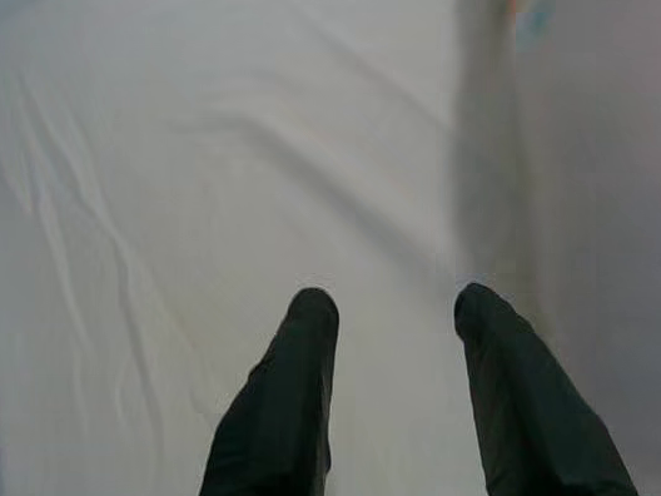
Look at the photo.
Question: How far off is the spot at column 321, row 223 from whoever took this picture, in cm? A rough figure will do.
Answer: Maybe 32 cm.

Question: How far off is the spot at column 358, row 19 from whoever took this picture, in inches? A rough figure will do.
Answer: Approximately 17 in.

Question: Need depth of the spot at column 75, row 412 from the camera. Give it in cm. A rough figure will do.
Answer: Roughly 29 cm from the viewpoint.

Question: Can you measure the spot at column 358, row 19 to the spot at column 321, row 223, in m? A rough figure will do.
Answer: Straight line: 0.21 m.

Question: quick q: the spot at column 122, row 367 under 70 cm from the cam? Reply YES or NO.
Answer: YES

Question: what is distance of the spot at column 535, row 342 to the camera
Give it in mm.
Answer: Maybe 78 mm.

